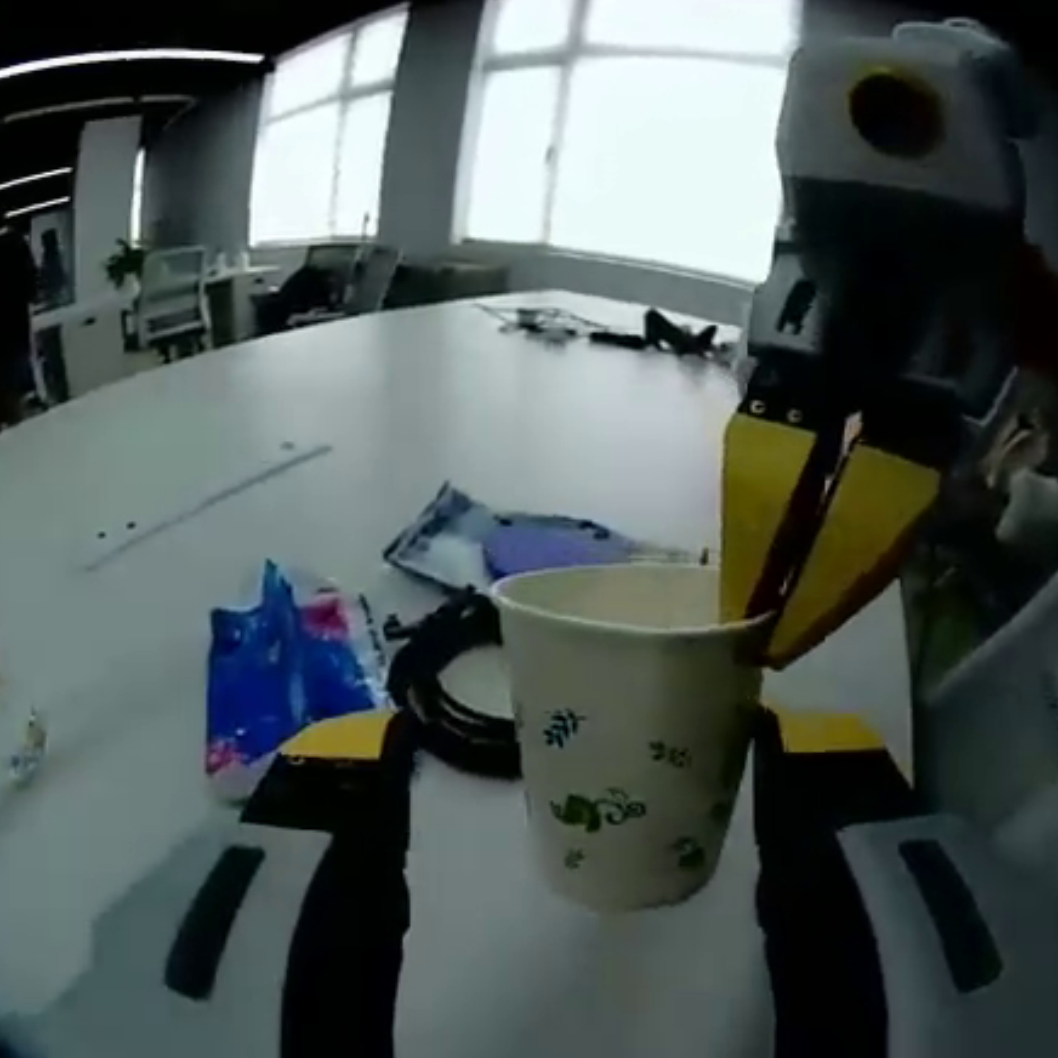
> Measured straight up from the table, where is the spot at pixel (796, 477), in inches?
7
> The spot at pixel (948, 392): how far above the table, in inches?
8
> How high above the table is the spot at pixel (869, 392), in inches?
8
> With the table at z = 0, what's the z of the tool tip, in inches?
5
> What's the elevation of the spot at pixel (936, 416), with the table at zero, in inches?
8
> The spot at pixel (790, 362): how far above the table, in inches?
8
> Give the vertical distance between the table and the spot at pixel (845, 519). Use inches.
7
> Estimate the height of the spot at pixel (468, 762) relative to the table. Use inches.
0
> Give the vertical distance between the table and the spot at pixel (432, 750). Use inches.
0
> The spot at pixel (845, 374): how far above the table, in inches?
8
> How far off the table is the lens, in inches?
9
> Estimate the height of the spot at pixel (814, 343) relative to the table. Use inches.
8
